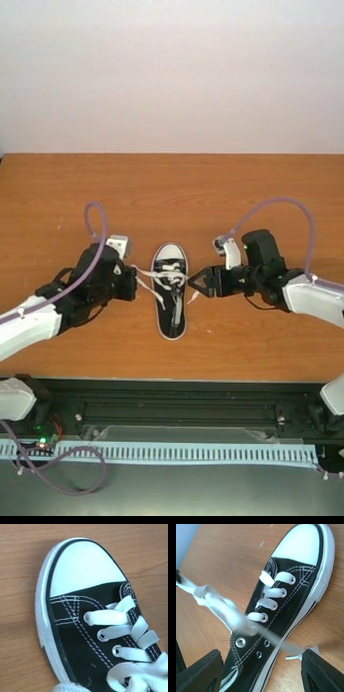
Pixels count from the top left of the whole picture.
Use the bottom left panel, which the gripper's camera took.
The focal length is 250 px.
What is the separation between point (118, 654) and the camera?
192mm

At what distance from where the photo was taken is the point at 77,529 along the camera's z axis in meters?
0.283

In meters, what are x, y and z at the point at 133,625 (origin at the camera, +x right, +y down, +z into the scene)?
(0.036, 0.013, 0.192)

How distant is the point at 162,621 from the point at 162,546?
10.0 centimetres

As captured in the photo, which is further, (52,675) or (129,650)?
(52,675)

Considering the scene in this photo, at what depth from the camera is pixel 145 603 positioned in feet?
0.897

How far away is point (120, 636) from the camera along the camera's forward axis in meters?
0.191

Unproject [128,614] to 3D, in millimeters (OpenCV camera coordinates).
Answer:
(33, 5, 196)

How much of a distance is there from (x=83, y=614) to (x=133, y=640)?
42mm

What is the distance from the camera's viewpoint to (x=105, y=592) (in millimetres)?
206

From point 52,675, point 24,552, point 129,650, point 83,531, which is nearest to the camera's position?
point 129,650

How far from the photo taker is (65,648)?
19.1 centimetres

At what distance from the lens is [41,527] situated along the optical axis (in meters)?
0.267

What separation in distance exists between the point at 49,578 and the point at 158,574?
0.474 ft

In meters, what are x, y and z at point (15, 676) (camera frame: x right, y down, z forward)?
(-0.055, 0.055, 0.196)

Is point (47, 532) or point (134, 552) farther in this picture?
point (134, 552)

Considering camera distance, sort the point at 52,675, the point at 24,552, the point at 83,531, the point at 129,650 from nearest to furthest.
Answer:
the point at 129,650, the point at 52,675, the point at 24,552, the point at 83,531

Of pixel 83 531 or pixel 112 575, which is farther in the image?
pixel 83 531

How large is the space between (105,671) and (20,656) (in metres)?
0.070

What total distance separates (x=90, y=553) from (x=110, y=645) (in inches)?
3.17

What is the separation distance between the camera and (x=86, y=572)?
21.1cm

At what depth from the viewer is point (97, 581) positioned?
0.687 ft

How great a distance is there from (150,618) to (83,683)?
0.117m
